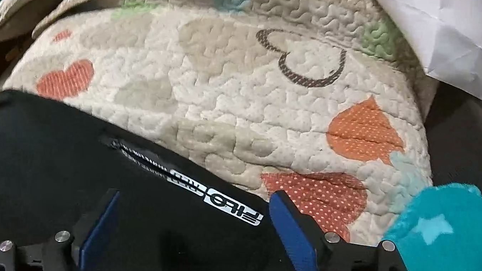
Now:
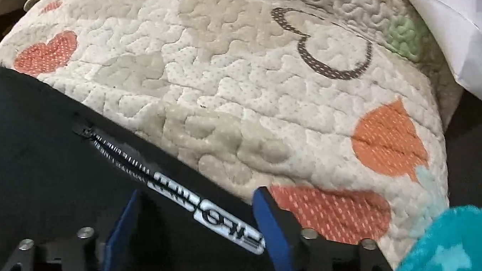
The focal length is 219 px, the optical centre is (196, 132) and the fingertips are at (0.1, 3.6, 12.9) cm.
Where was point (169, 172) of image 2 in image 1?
[181, 169]
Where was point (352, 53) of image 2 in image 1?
[327, 63]
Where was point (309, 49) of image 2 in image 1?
[289, 64]
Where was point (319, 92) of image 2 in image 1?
[298, 100]
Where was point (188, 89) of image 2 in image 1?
[192, 106]
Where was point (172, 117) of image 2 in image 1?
[183, 128]
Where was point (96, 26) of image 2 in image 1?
[109, 55]
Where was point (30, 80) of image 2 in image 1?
[55, 103]
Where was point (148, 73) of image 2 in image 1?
[159, 94]
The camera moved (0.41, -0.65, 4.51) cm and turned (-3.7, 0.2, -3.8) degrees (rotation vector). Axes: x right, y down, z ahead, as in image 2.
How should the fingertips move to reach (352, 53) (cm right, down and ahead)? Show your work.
Match in image 1: (327, 63)
Lens distortion: too large to triangulate
Estimated depth ≈ 16.9 cm
Right of the camera ≈ 15.8 cm
Down from the camera ≈ -8.0 cm
Offset = (right, down, depth) - fingertips = (15.8, -8.0, 16.9) - (0.1, 3.6, 12.9) = (15.7, -11.6, 4.0) cm
Between the fingers? no
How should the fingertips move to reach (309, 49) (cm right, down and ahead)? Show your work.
Match in image 1: (289, 64)
Lens distortion: too large to triangulate
Estimated depth ≈ 17.3 cm
Right of the camera ≈ 10.5 cm
Down from the camera ≈ -7.7 cm
Offset = (right, down, depth) - fingertips = (10.5, -7.7, 17.3) - (0.1, 3.6, 12.9) = (10.4, -11.3, 4.4) cm
Between the fingers? no
